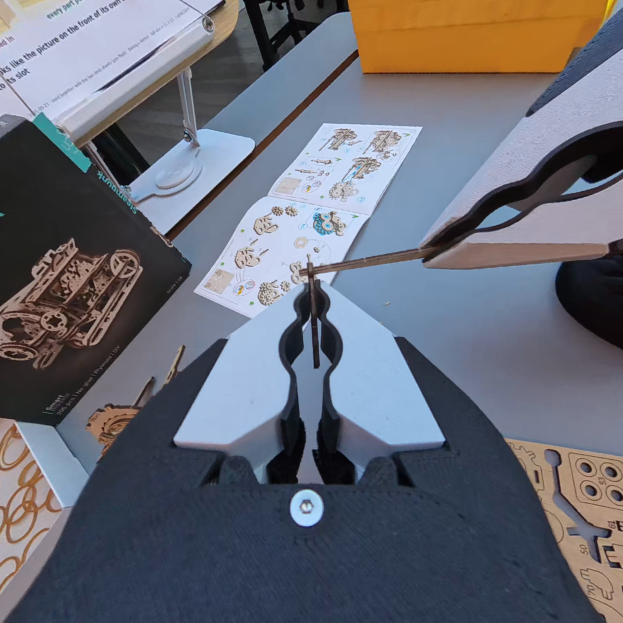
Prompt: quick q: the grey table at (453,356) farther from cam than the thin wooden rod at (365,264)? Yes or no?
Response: yes

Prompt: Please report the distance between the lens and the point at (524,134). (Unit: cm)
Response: 11 centimetres

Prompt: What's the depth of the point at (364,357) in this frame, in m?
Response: 0.09 metres

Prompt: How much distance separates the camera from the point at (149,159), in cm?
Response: 225 centimetres

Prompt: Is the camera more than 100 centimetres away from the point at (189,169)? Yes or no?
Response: no

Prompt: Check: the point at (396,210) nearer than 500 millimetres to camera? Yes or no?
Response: yes

